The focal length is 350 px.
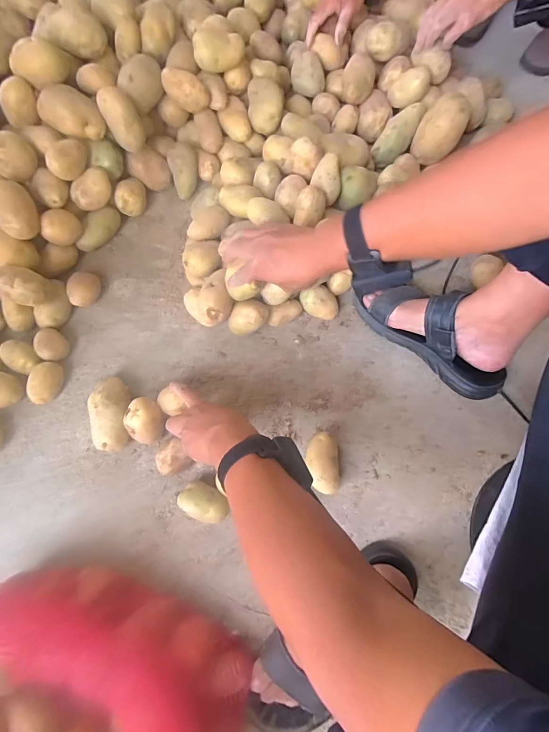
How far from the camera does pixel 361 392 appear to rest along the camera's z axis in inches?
23.08

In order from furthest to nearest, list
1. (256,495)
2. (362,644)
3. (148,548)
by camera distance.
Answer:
(148,548), (256,495), (362,644)

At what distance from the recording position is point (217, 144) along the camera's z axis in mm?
664

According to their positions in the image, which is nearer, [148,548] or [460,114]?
[148,548]

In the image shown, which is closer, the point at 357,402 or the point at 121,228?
the point at 357,402

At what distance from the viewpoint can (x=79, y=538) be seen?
527 millimetres

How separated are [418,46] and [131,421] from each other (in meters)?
0.821

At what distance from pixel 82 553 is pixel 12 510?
13.0cm

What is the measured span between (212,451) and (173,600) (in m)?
0.254

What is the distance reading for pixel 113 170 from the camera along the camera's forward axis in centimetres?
62.0

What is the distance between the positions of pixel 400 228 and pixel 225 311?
29.5 cm

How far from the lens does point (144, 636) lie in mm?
454

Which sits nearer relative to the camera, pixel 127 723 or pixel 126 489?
pixel 127 723

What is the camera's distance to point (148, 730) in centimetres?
38.7

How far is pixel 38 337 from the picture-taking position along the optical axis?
56.8 centimetres

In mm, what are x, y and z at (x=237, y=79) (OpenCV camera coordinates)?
(-69, -528, 652)

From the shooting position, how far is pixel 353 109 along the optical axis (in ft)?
2.231

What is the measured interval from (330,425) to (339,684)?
1.272 feet

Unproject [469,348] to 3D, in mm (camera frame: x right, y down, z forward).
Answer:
(284, -25, 514)

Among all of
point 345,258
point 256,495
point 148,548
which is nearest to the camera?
point 256,495

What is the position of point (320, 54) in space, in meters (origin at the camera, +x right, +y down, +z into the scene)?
(0.091, -0.623, 0.707)

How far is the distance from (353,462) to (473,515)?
19.1 cm

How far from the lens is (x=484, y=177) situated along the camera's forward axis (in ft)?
0.882
